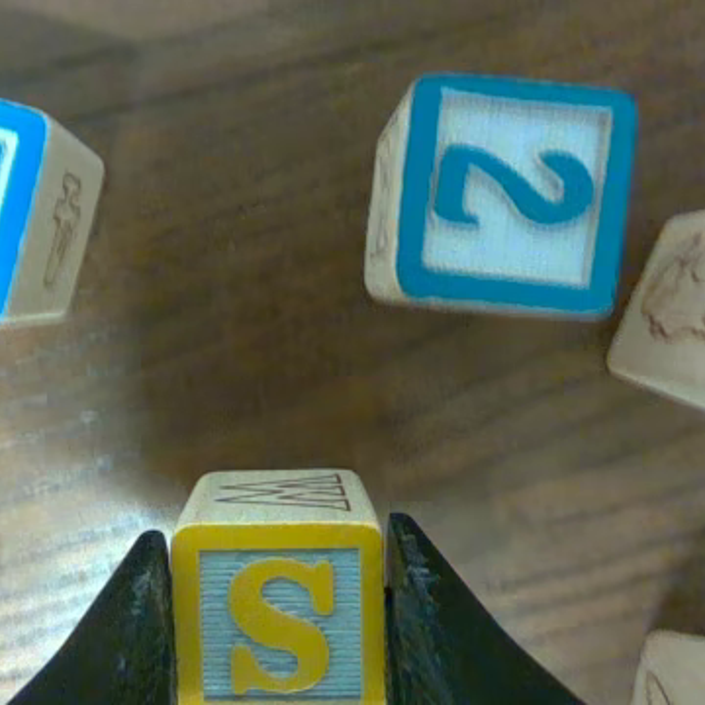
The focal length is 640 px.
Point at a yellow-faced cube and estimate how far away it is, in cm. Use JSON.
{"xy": [277, 547], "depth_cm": 8.3}
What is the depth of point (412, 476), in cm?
11.8
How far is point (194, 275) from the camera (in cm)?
11.7
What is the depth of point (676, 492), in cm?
11.6
